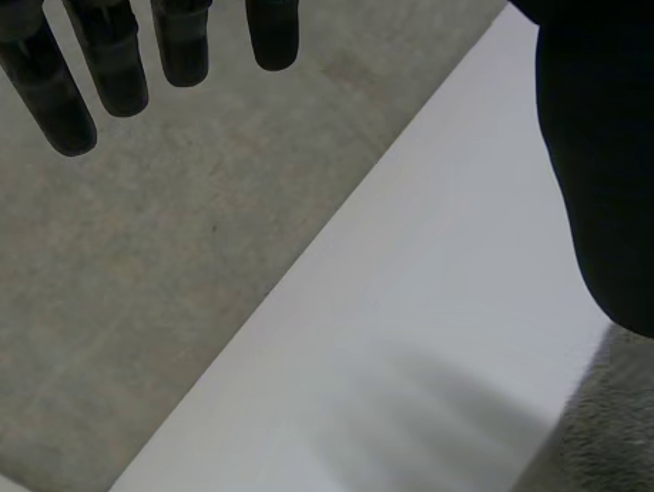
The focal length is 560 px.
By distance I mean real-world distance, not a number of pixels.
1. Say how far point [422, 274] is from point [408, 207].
About 11.9 cm, straight-line.
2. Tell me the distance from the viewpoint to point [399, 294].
That's 43.0 cm.
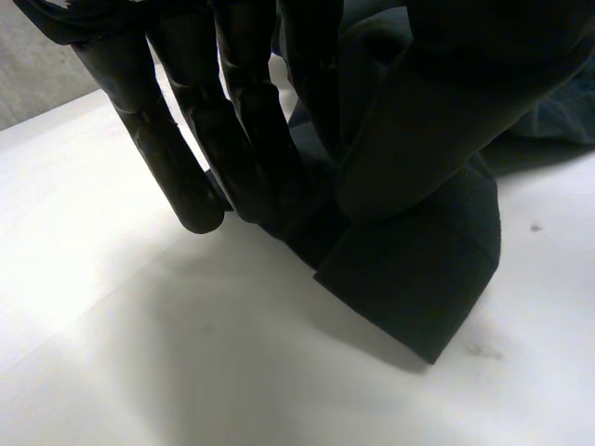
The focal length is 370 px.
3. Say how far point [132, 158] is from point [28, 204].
About 8.0 cm, straight-line.
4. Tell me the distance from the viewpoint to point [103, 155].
That's 31.1 cm.
